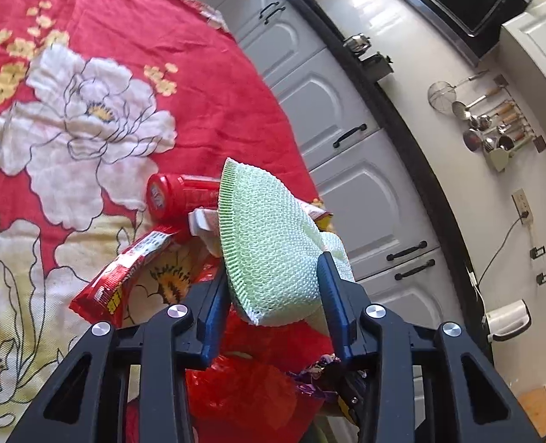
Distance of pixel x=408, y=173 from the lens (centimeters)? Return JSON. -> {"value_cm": 67.1}
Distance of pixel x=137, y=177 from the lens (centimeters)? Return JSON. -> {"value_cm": 17.2}
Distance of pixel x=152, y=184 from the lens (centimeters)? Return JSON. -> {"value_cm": 17.1}
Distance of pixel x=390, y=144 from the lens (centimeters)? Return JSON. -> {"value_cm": 69.7}
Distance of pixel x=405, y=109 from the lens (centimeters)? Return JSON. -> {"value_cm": 113.9}
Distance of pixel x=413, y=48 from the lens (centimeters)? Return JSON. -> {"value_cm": 104.8}
